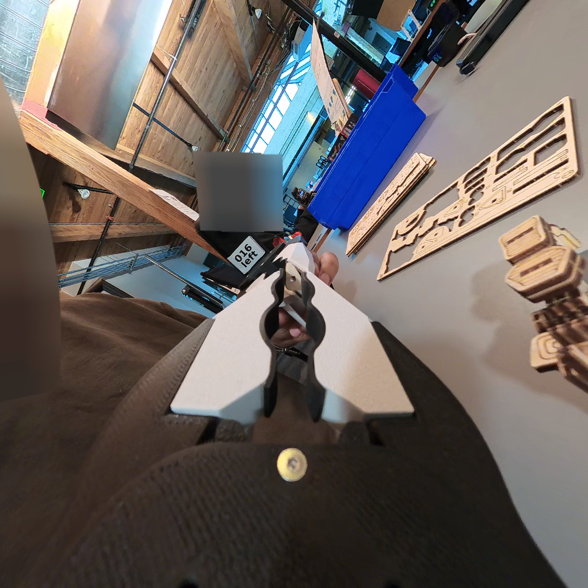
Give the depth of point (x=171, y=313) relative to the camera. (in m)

0.410m

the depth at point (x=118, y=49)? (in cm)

186.7cm

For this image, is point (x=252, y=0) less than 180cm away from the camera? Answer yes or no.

no

